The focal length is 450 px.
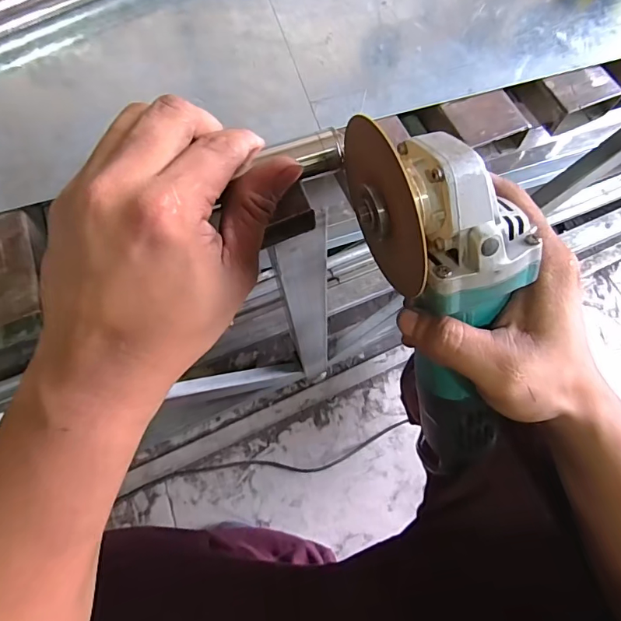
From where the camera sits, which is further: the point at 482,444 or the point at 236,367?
the point at 236,367

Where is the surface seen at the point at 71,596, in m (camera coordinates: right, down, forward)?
(-0.110, 0.130, 0.234)

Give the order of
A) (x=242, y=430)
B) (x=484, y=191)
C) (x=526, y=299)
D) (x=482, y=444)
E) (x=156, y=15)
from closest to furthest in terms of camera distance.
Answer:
(x=484, y=191)
(x=526, y=299)
(x=156, y=15)
(x=482, y=444)
(x=242, y=430)

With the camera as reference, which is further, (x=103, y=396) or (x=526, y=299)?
(x=526, y=299)

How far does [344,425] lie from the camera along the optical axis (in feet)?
3.472

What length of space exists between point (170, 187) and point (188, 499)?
969mm

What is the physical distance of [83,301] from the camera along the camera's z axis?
7.85 inches

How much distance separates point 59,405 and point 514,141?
305 mm

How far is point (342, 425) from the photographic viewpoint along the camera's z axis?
3.473 ft

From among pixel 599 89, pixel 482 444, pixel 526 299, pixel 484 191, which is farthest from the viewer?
pixel 482 444

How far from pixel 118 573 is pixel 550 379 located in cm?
50.0

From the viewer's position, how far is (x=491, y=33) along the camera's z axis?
28.7 centimetres

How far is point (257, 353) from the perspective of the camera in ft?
3.641

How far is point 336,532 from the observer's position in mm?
988

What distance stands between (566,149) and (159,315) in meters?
1.186

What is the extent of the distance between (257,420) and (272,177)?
0.901 meters

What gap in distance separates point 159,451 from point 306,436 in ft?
1.069

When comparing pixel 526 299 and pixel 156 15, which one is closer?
pixel 526 299

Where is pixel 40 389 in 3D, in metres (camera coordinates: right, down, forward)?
(-0.118, 0.033, 0.210)

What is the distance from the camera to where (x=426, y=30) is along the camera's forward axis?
0.292 meters

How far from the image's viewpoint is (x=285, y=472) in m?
1.034

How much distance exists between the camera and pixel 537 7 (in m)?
0.296

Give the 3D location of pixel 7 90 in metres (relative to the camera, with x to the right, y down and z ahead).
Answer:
(-0.196, -0.144, 0.285)
